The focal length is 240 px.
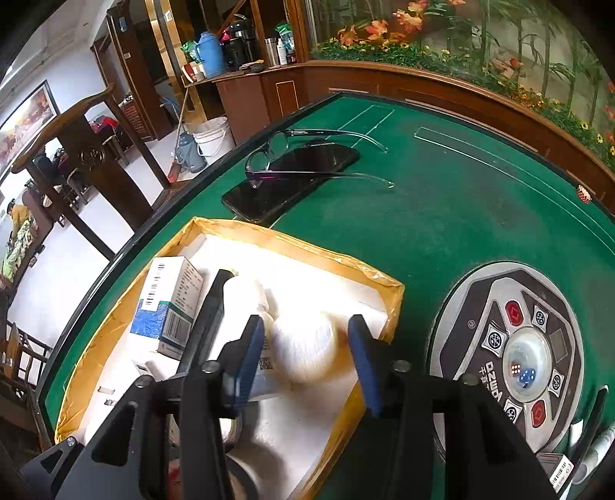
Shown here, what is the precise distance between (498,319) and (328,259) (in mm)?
146

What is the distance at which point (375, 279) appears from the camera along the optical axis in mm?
127

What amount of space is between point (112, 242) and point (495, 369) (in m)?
2.248

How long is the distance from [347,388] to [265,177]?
0.188 meters

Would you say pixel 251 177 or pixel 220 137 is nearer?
pixel 251 177

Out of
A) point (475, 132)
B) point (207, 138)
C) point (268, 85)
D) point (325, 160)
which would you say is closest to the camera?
point (325, 160)

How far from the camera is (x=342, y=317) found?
0.134 meters

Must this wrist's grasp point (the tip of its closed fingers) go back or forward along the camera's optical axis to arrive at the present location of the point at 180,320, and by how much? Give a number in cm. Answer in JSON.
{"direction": "forward", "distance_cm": 2.0}

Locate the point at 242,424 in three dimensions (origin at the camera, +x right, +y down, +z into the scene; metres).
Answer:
(-0.041, 0.106, 0.121)

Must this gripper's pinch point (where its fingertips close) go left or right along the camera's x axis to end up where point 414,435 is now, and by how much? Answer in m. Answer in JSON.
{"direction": "right", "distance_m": 0.026}

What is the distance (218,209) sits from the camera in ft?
0.810

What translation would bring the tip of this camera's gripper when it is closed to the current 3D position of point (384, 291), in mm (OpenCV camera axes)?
(43, -19, -3)

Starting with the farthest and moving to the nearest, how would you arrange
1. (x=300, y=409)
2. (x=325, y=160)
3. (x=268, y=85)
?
1. (x=268, y=85)
2. (x=325, y=160)
3. (x=300, y=409)

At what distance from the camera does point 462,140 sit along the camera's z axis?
0.287m

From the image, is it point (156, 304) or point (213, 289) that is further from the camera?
point (213, 289)

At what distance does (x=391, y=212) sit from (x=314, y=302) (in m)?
0.124

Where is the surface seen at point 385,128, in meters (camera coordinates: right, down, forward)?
(0.124, -0.205, 0.317)

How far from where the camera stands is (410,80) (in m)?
0.738

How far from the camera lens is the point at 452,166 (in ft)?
0.810

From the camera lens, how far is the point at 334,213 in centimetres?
22.0

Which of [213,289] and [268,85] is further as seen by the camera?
[268,85]

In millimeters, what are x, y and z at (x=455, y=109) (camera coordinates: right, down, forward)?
(643, -645, 719)

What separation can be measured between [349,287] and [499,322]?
13.0 cm

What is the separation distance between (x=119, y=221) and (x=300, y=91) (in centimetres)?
184.8

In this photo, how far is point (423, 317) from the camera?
0.499 ft

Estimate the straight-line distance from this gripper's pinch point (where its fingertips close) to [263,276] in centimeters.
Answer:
5.2

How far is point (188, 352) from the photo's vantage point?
144 millimetres
